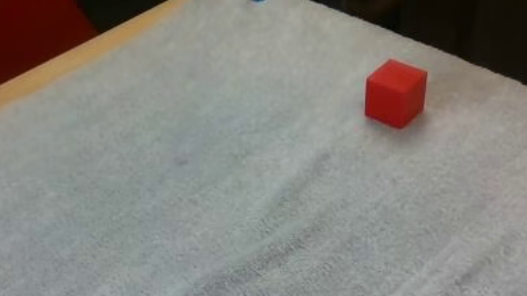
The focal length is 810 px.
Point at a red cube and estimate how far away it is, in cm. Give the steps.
Position in the image: (396, 88)
Endpoints: (385, 122), (404, 64)
Apparent span = √((404 − 385)² + (122 − 64)²) = 61 px
Physical span ≈ 4.4 cm
Depth = focal length × physical span ÷ apparent span = 810 × 4.4 ÷ 61 = 58.4 cm
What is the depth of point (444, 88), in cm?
61.2
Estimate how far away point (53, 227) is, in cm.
50.7
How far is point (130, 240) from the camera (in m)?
0.50
